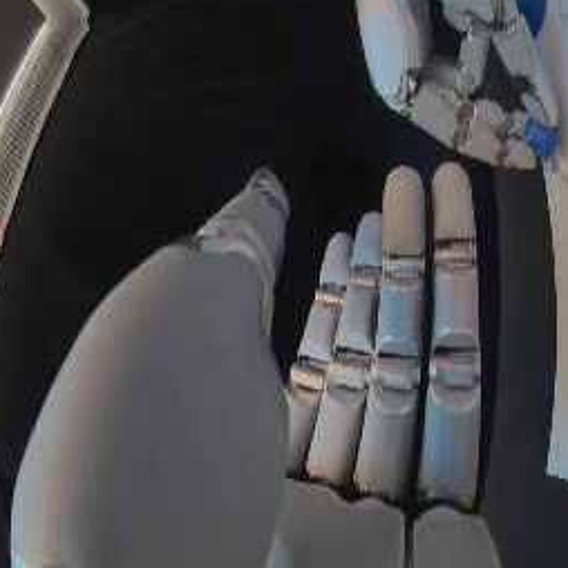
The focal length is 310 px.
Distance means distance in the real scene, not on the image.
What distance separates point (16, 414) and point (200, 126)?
0.814 metres

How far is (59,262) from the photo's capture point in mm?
685

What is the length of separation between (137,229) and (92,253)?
14.6 cm

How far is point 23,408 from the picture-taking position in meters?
0.591

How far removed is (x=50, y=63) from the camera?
3.128 feet

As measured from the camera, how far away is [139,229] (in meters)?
0.646

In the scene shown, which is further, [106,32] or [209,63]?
[106,32]

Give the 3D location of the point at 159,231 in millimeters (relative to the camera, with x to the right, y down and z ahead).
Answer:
(-275, -96, 632)

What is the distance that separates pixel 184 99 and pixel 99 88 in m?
0.463

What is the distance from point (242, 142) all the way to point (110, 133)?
468 mm

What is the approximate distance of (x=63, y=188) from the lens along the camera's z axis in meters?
0.773

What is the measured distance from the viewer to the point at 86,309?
624 mm

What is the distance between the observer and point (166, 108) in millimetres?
747

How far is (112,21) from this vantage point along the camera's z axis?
1.051 metres

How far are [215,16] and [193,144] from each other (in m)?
0.449

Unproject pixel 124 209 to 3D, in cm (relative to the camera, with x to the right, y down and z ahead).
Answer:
(-39.5, -15.4, 67.6)

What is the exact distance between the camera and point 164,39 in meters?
0.863

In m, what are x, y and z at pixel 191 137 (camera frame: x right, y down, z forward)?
(-0.223, -0.292, 0.689)

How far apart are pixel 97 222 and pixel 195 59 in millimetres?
478

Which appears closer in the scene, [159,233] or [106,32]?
[159,233]
